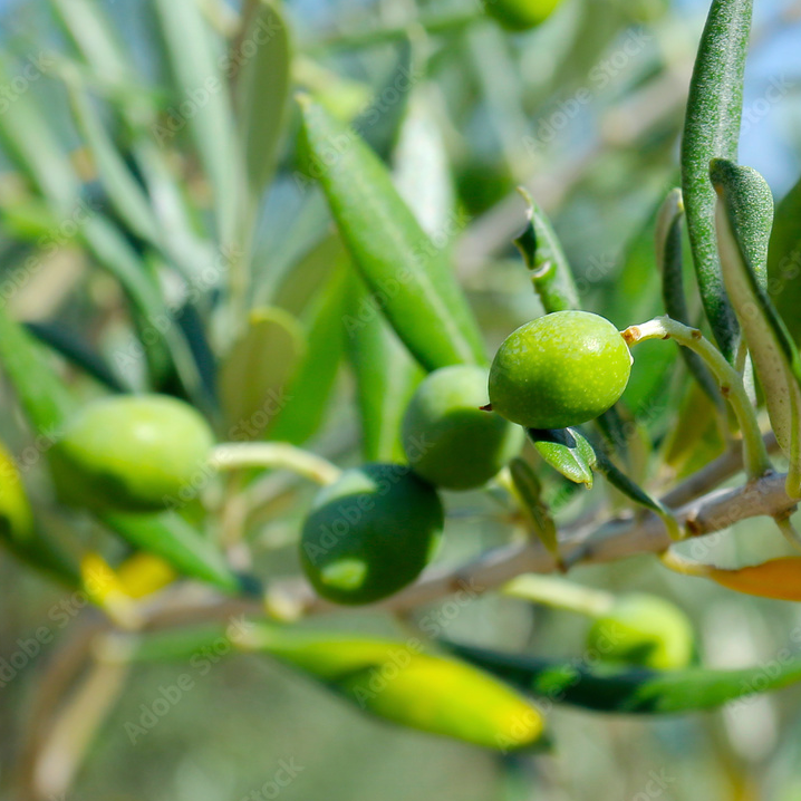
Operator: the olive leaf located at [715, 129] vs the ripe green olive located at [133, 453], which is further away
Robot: the ripe green olive
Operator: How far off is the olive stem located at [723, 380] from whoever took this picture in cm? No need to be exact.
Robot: 19 cm
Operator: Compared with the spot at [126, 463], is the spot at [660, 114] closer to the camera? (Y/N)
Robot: N
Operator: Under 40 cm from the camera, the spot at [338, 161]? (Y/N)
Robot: Y
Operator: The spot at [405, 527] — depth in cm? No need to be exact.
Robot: 21 cm
